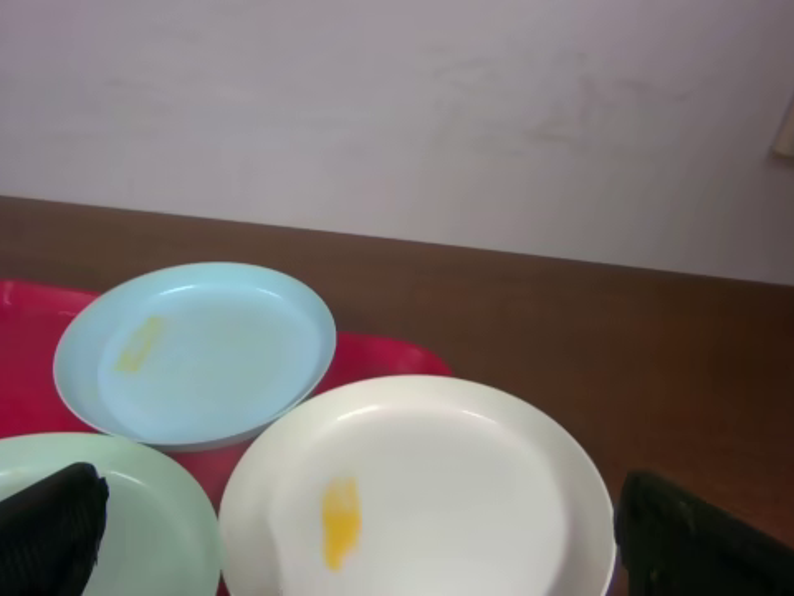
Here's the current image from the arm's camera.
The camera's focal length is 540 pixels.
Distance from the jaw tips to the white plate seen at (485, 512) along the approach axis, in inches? 5.1
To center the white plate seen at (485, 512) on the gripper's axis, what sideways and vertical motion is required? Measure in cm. 6.4 to the right; 14.1 down
